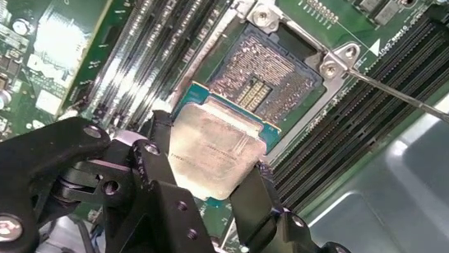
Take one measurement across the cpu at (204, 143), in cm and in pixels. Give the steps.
True span ≈ 4.0 cm
Edges: (172, 125), (250, 169)
Span in the image = √((250 − 172)² + (169 − 125)²) = 90 px
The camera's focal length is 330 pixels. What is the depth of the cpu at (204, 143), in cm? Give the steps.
Distance from the camera = focal length × true span / span in the image = 330 × 4.0 / 90 = 14.7 cm
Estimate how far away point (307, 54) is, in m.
0.17
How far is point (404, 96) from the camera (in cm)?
13.4
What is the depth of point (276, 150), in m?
0.20
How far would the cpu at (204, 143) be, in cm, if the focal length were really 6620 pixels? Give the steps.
Distance from the camera = focal length × true span / span in the image = 6620 × 4.0 / 90 = 294.2 cm
